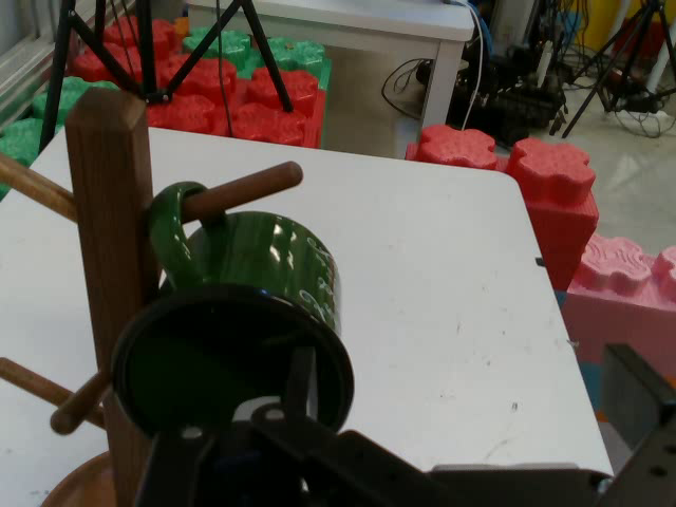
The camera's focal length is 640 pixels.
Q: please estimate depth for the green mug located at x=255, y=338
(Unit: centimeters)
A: Approximately 25.8 centimeters
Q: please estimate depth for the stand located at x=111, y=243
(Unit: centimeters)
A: Approximately 23.5 centimeters
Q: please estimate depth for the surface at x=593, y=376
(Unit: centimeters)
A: Approximately 120.3 centimeters
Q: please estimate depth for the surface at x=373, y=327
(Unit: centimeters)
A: Approximately 60.4 centimeters
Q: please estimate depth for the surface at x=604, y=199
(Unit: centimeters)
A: Approximately 202.2 centimeters
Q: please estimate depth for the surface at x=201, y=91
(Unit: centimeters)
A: Approximately 109.4 centimeters
